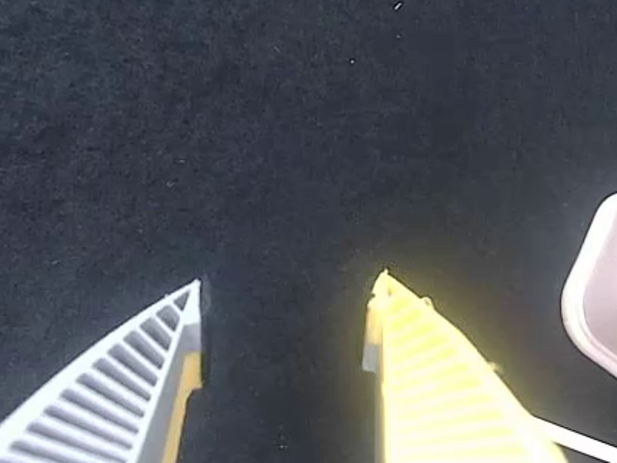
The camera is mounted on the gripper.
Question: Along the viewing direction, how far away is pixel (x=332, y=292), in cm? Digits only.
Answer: 21.2

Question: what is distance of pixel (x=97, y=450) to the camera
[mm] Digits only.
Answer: 81

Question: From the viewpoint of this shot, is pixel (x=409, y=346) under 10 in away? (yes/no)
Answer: yes

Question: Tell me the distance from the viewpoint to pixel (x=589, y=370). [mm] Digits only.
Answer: 232

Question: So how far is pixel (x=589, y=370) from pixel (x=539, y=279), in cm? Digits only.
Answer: 3.5

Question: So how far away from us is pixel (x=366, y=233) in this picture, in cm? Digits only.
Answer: 22.1

